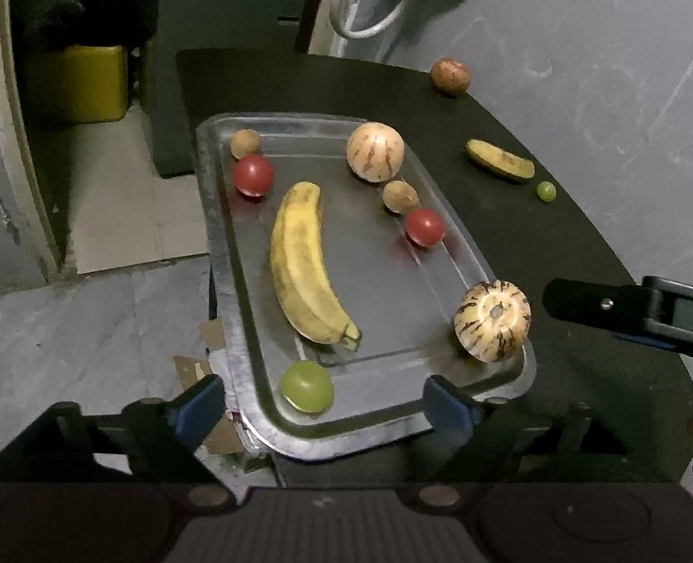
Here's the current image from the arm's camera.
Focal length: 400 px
Prompt: Tell me the distance between the green grape located at [307, 386] and the long yellow banana located at [302, 263].
1: 10.8 cm
2: 4.7 cm
3: 16.3 cm
4: 7.1 cm
Response: 4

Prompt: Depth order question: does the long yellow banana located at [302, 263] come after the spot at pixel [215, 139] going away from the camera?
1: Yes
2: No
Response: 2

Prompt: distance the steel tray located at [214, 258] and the spot at pixel [383, 185]
1: 39.0 cm
2: 18.7 cm
Response: 2

Prompt: How much further from the lens than the green grape located at [307, 386] is the spot at pixel [167, 169]?
1: 110.6 cm
2: 60.1 cm
Response: 1

Prompt: What is the distance between the camera and the steel tray located at [214, 258]?
1: 51.2 cm
2: 23.3 cm
Response: 2

Prompt: How far is the spot at pixel [508, 394] located from the spot at pixel [136, 88]?
1: 102.7 cm
2: 194.5 cm
3: 54.3 cm
Response: 2

Prompt: Is the spot at pixel [383, 185] nearer than 59 cm to the camera or not?
1: Yes
2: No
Response: 1

